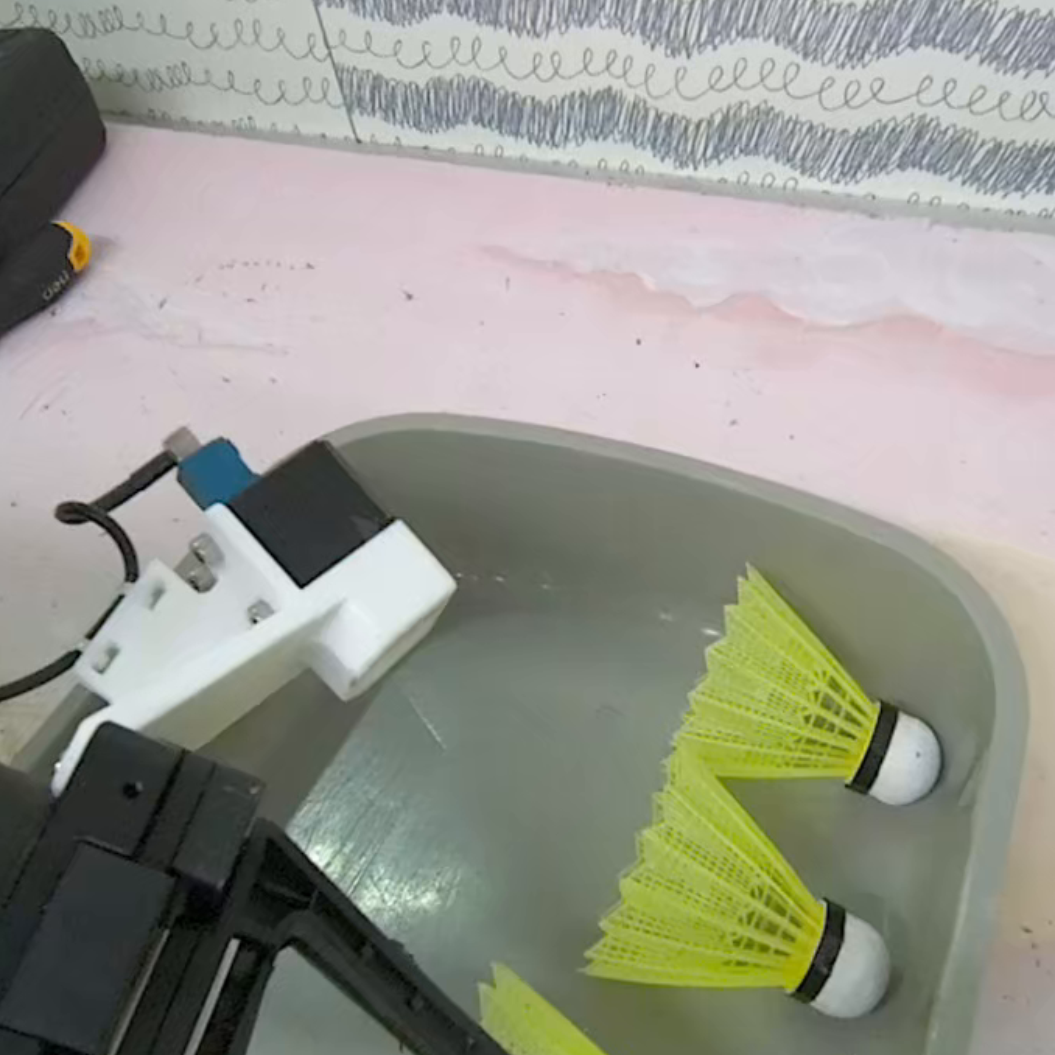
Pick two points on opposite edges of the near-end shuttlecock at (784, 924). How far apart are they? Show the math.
Physical size ≈ 7.5 cm
Opposite edges: (633, 861), (888, 968)
Size in pixels = sqrt((888 - 633)^2 + (968 - 861)^2) = 277 px
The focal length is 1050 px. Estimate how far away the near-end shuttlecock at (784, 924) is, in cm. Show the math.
Depth = focal length * physical size / size in pixels = 1050 * 7.5 / 277 = 28.4 cm
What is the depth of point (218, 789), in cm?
17.9
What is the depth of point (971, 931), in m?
0.239
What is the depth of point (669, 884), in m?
0.265
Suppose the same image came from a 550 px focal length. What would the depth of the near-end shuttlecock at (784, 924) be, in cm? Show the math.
Depth = focal length * physical size / size in pixels = 550 * 7.5 / 277 = 14.9 cm
